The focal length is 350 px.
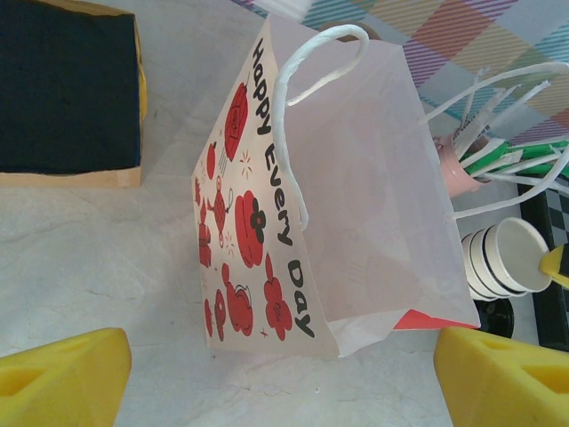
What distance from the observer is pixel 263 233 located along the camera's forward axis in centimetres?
22.9

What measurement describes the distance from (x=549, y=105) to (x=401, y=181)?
628 millimetres

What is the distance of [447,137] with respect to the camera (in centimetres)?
50.3

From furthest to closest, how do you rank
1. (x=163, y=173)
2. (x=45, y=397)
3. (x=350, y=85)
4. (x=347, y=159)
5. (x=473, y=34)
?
(x=473, y=34), (x=163, y=173), (x=347, y=159), (x=350, y=85), (x=45, y=397)

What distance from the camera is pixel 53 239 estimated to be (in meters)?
0.367

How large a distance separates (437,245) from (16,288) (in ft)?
1.263

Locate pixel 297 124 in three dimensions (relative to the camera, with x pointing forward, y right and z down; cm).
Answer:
(33.6, 1.7, -8.7)

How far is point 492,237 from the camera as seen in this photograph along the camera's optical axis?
397 mm

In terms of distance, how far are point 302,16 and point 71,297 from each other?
0.550 meters

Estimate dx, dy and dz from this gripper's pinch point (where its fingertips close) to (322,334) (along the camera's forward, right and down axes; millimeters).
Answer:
(79, 20, 24)

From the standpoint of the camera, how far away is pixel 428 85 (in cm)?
67.8

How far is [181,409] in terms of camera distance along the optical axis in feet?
1.196

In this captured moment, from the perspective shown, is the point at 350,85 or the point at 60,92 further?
the point at 60,92

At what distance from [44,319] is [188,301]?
0.463ft

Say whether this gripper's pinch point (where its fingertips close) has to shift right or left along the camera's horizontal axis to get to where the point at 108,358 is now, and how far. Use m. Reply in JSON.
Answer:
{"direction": "left", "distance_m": 0.042}

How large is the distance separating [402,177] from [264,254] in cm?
11.5

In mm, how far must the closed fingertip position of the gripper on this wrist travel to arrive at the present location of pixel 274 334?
139

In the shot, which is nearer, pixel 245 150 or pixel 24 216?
pixel 245 150

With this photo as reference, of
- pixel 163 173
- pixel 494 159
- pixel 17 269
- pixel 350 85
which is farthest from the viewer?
pixel 494 159

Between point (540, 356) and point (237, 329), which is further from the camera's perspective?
point (237, 329)

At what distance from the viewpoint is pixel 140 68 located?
1.376ft

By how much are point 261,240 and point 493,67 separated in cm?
61.9

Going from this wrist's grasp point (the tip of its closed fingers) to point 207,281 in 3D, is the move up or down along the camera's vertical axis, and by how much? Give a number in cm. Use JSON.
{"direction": "down", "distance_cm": 3.8}

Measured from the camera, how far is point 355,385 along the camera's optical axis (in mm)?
447

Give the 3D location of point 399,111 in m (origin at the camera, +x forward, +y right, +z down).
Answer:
(0.261, 0.090, -0.077)

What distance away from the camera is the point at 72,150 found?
35.6 centimetres

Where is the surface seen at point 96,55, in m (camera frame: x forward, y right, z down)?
(0.401, -0.212, -0.184)
